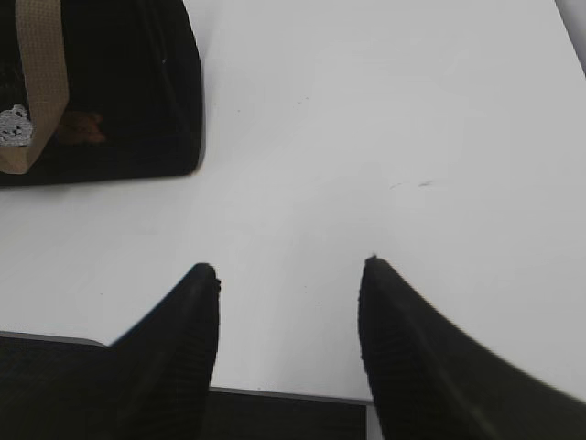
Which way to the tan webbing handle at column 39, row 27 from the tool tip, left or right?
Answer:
left
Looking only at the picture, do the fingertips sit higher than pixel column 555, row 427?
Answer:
yes
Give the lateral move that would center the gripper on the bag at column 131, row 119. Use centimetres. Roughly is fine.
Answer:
left 12 cm
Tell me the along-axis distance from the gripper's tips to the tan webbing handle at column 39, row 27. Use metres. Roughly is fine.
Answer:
about 0.19 m
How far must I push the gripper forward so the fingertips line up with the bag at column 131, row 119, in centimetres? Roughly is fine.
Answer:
about 24 cm
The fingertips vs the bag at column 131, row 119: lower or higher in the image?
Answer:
lower
